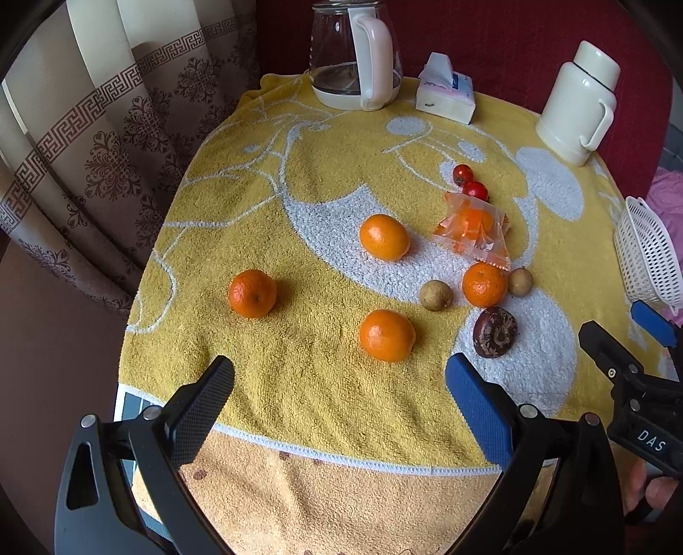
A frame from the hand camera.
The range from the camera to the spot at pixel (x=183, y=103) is 18.5 inches.
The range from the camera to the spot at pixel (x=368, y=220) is 8.6 inches.
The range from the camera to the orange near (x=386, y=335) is 6.9 inches.
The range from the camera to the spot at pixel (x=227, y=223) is 10.4 inches.
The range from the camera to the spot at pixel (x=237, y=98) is 25.0 inches.
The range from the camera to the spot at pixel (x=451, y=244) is 8.0 inches.
